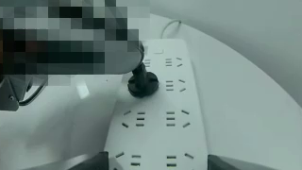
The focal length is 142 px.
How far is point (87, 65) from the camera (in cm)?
10.1
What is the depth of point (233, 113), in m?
0.18
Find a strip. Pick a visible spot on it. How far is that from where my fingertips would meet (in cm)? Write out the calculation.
Where the fingertips would meet: at (144, 153), depth ≈ 10.7 cm
Strip: at (161, 129), depth ≈ 11.3 cm
Ahead = object depth - fingertip depth = 11.3 - 10.7 = 0.6 cm
Right of the fingertips ≈ 1.4 cm
Down from the fingertips ≈ -1.7 cm
Total distance = √(ahead² + right² + down²) = √(0.6² + 1.4² + (-1.7)²) = 2.3 cm
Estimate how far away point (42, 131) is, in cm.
17.0
